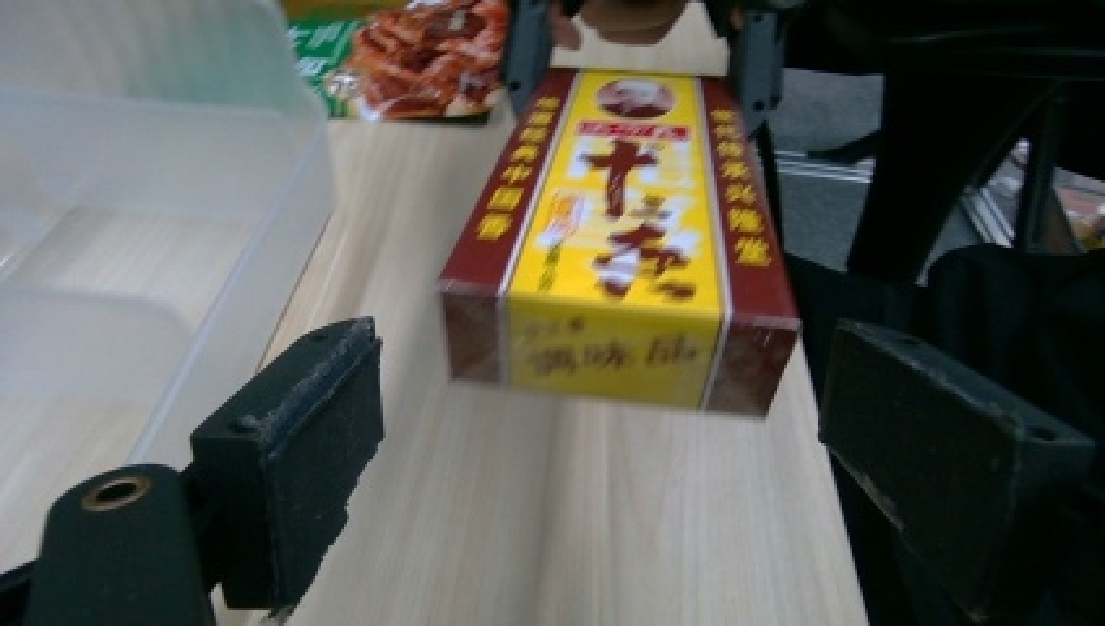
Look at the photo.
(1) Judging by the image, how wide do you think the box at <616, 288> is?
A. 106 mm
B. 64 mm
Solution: B. 64 mm
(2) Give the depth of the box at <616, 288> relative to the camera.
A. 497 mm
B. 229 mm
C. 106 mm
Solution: C. 106 mm
